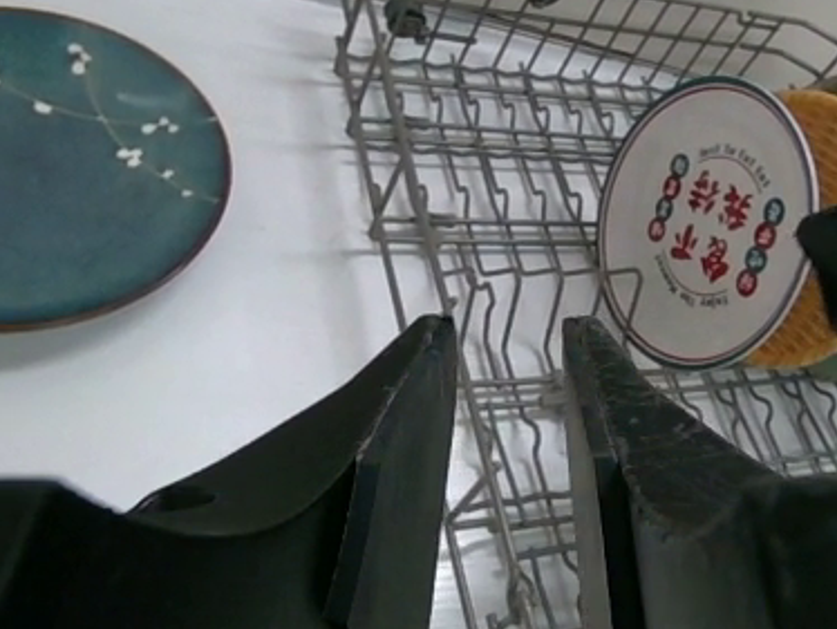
Is a small leftward camera yaw a good way to centre the dark teal speckled plate at (x=23, y=171)? -> Yes.
Suppose the dark teal speckled plate at (x=23, y=171) moved straight down the image without any sideways drift. Would it end up in the left half of the frame? -> Yes.
